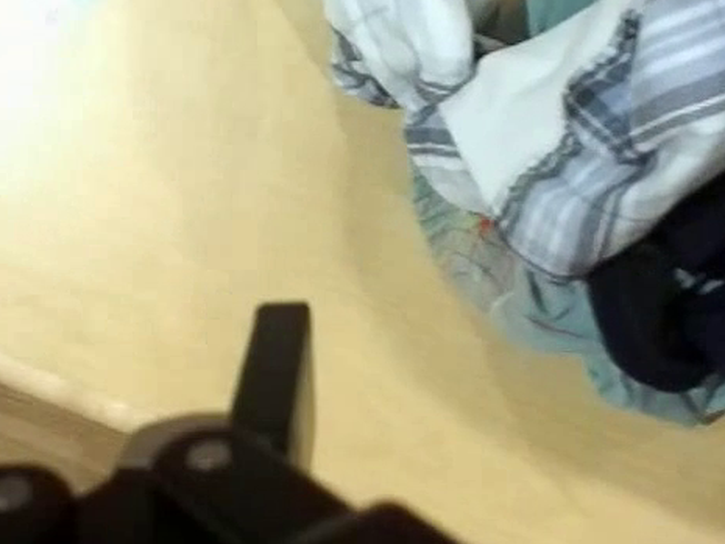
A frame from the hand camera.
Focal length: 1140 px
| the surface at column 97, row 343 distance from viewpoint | 64.3 cm |
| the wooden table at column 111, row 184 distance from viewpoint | 63.5 cm |
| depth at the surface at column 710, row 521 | 62.8 cm |
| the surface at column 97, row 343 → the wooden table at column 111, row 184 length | 8.9 cm |
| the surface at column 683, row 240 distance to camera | 48.5 cm |
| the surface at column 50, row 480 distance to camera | 11.3 cm |
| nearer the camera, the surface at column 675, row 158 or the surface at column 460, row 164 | the surface at column 675, row 158 |
